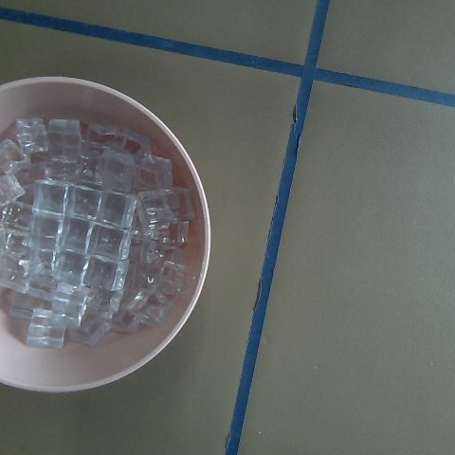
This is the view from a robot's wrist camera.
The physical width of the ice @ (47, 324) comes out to 3 cm.
